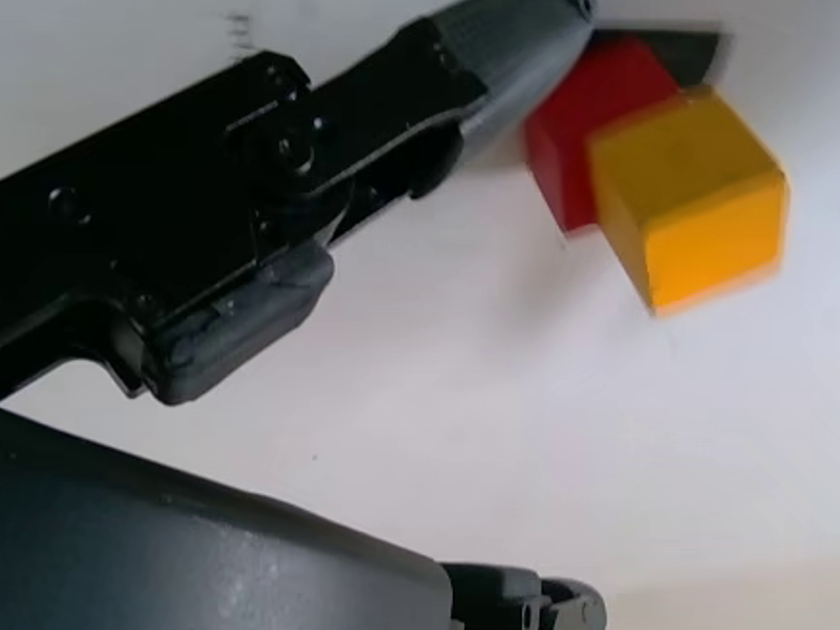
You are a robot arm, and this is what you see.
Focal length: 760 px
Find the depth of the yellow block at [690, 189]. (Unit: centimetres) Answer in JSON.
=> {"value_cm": 23.9}
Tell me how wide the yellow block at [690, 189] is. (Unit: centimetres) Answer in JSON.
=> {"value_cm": 5.9}
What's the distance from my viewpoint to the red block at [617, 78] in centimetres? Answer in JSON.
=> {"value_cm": 28.1}
